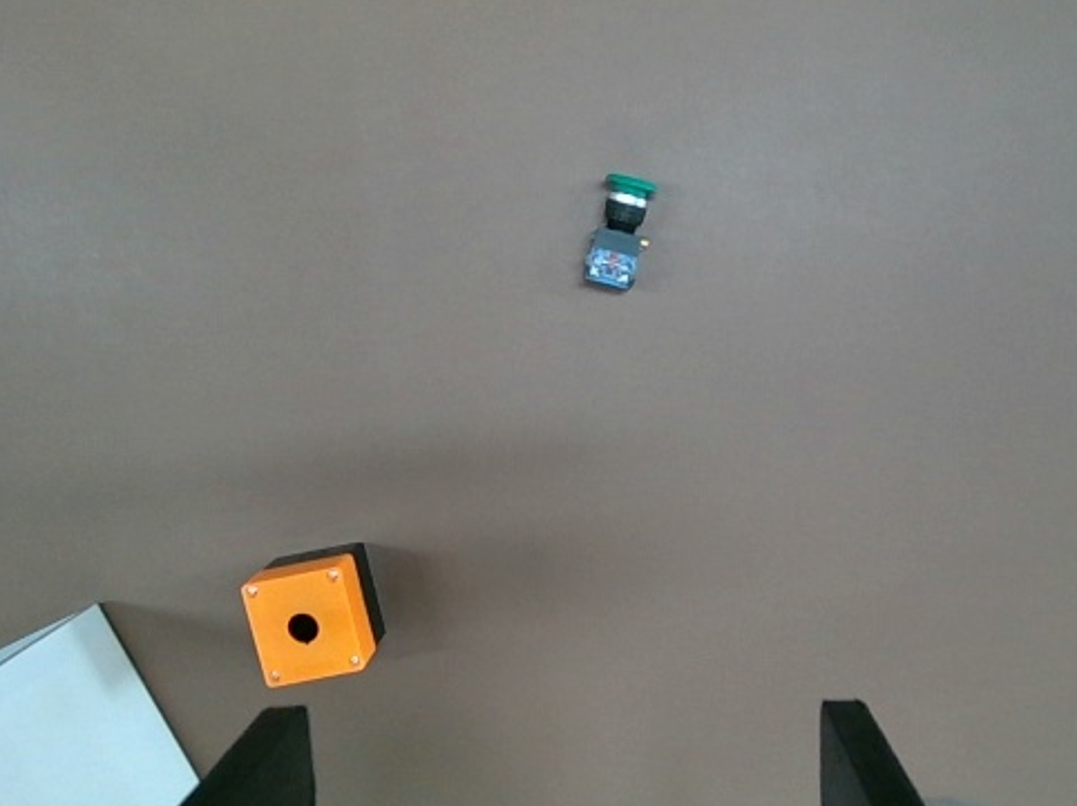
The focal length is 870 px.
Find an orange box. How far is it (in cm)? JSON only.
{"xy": [313, 606], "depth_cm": 60.7}
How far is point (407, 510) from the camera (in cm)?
66.4
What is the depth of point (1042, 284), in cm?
65.2
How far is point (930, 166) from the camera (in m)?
0.638
